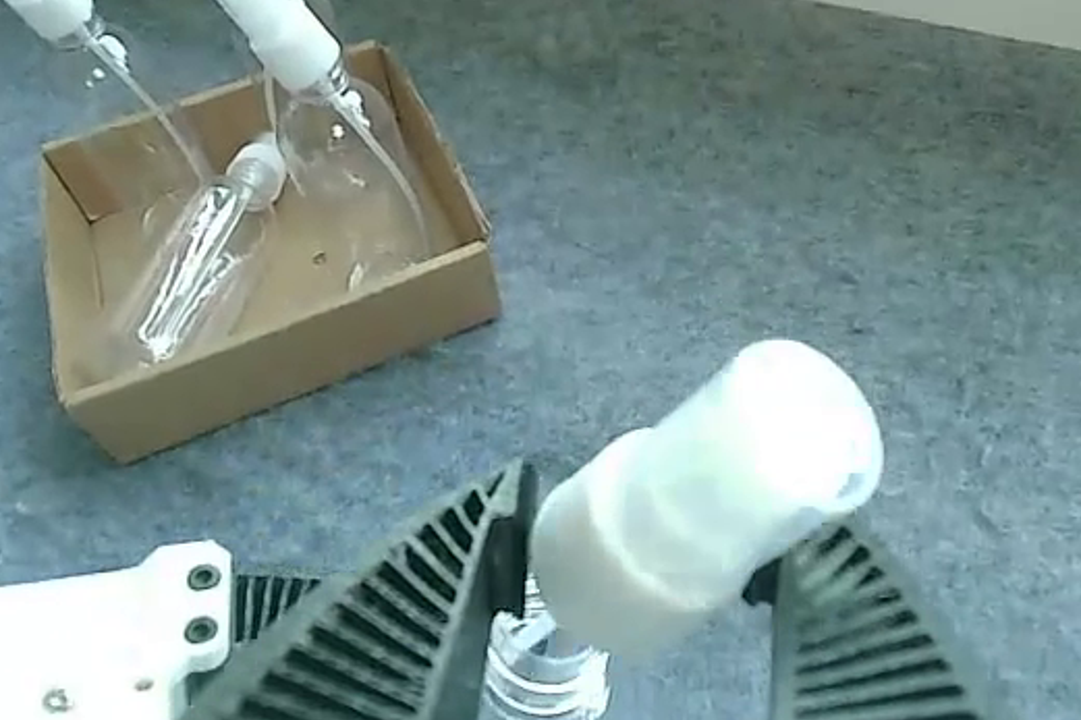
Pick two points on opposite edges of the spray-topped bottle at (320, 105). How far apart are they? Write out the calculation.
True span ≈ 3.3 cm
Opposite edges: (278, 125), (367, 84)
Span in the image = √((367 - 278)² + (125 - 84)²) = 98 px
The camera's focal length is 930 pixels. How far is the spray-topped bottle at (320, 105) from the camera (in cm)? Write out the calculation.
Depth = focal length · true span / span in the image = 930 · 3.3 / 98 = 31.3 cm
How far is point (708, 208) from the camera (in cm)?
40.7
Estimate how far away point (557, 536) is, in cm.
11.2
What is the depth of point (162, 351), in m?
0.338
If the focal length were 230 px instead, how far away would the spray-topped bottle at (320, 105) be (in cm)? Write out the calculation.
Depth = focal length · true span / span in the image = 230 · 3.3 / 98 = 7.7 cm
